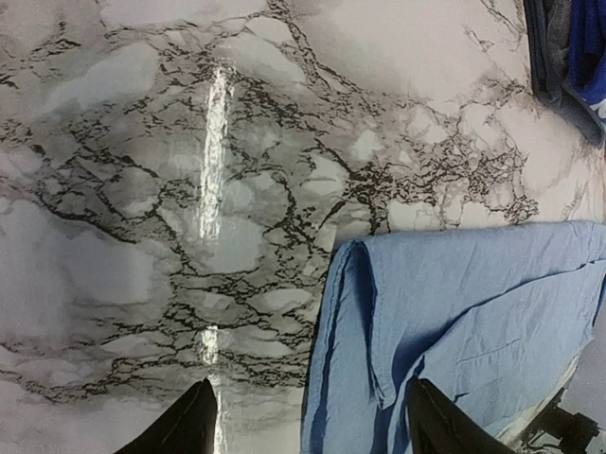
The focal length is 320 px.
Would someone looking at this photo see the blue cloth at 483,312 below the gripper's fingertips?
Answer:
No.
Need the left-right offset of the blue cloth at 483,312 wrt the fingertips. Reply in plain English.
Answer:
Lining my fingers up with the blue cloth at 483,312 takes a sideways move of 119 mm right.
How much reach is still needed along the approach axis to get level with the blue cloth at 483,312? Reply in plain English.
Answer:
Measured along the approach axis, the fingertips are short of the blue cloth at 483,312 by 91 mm.
